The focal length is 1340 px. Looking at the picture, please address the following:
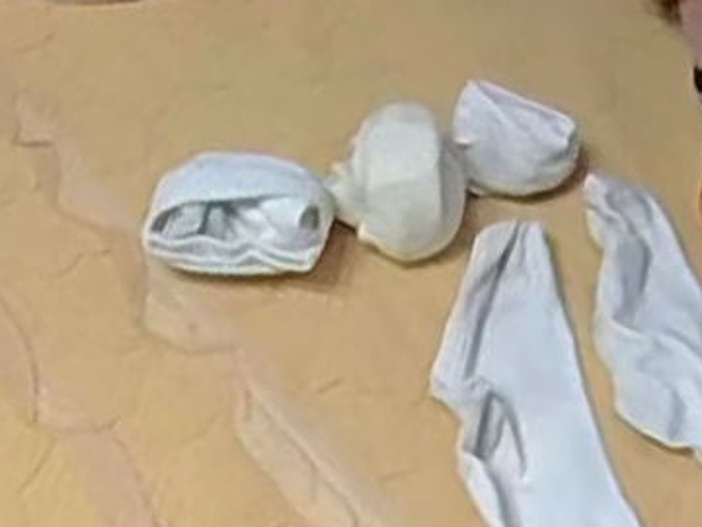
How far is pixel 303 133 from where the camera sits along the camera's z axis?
857mm

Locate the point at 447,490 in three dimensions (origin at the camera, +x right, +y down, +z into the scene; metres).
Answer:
(0.046, 0.107, 0.646)

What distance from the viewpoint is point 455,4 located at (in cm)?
88.8

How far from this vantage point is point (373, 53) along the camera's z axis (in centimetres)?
87.9

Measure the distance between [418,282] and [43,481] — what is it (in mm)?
215

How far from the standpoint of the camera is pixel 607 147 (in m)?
0.790

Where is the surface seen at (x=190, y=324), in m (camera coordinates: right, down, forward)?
(-0.082, 0.031, 0.717)

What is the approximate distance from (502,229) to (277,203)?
121mm

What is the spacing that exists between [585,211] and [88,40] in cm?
33.2

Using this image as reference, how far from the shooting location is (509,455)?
2.130 ft

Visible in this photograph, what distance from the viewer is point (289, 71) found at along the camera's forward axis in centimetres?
87.2

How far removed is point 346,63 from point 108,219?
7.89 inches

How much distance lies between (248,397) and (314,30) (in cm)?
29.1

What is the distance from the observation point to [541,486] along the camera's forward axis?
63.9 centimetres

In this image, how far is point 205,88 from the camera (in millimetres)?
856

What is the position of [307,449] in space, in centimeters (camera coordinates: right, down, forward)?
(-2.0, 9.0, 67.0)

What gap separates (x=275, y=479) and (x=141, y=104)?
28.7 cm

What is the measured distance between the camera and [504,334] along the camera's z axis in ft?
2.277
